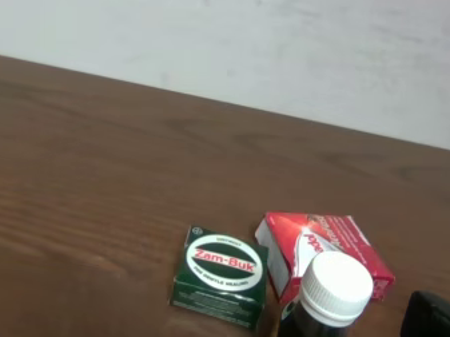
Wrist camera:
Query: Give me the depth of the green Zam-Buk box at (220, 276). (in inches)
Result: roughly 12 inches
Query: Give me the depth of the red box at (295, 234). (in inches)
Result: roughly 13 inches
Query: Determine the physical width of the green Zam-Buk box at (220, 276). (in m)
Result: roughly 0.06 metres
